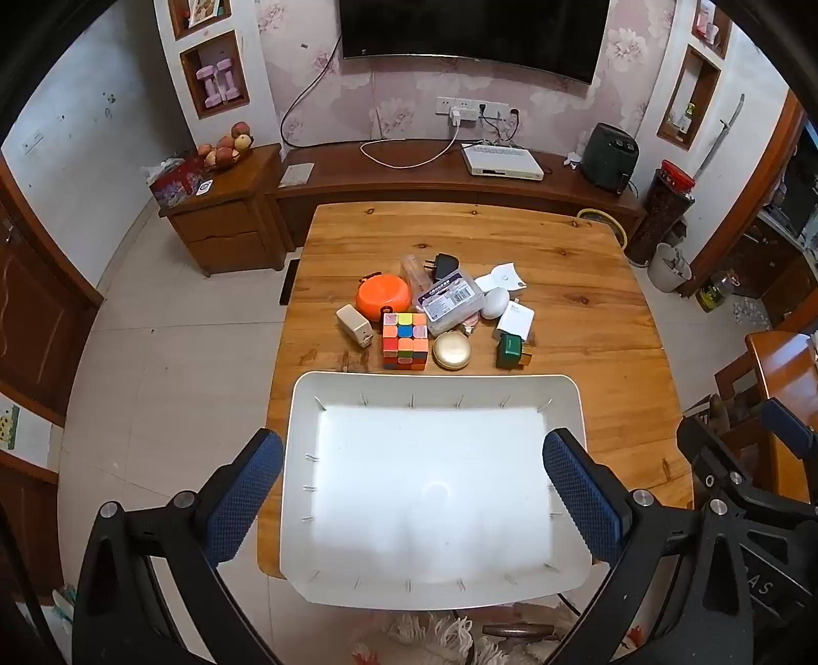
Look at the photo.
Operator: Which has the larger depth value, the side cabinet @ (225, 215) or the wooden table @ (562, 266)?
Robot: The side cabinet is further.
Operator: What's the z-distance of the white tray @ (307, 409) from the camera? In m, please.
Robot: Looks like 0.337 m.
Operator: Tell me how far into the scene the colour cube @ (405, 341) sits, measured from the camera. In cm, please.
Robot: Its depth is about 37.6 cm.
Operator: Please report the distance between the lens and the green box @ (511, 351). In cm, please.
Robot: Close to 39.2 cm.
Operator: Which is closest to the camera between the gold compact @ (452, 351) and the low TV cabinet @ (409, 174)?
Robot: That would be the gold compact.
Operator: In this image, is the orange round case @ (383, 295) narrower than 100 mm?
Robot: yes
